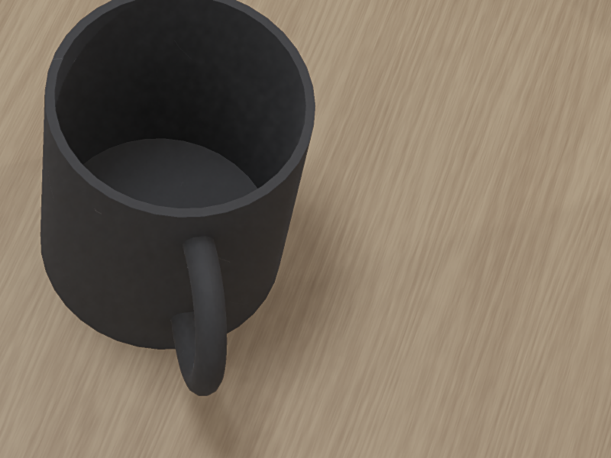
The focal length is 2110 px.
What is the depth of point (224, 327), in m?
0.643
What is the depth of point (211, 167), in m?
0.749
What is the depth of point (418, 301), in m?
0.738
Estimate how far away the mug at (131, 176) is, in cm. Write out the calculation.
Real size ≈ 8.3 cm
Opposite edges: (43, 155), (291, 216)
Apparent size = √((291 - 43)² + (216 - 155)²) = 255 px
Depth = focal length · real size / apparent size = 2110 · 8.3 / 255 = 68.7 cm
